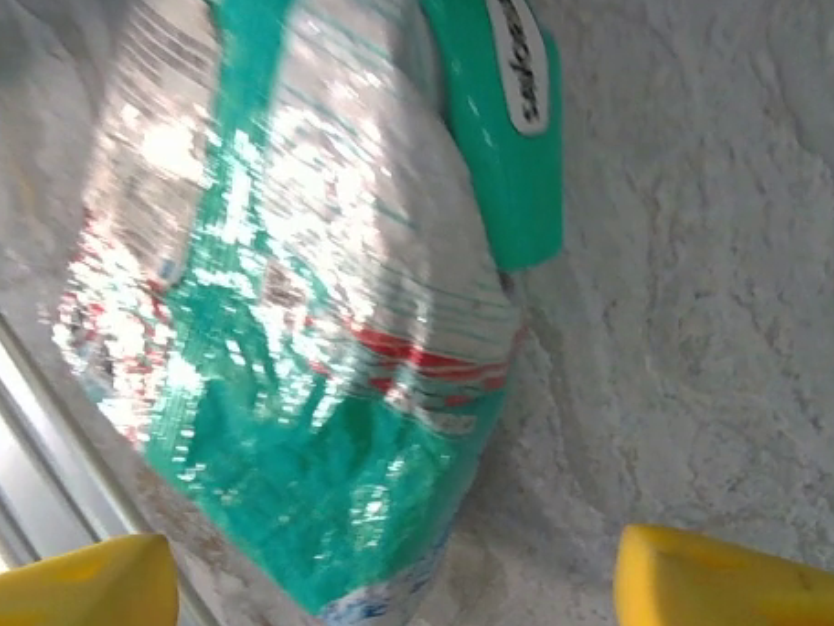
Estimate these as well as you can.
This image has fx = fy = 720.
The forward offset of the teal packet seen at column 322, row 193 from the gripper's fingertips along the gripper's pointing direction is 0.04 m.
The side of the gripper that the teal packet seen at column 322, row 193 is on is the left.
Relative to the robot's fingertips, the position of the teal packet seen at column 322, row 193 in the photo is higher.
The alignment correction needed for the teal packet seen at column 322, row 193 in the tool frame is 0.01 m left and 0.04 m up.
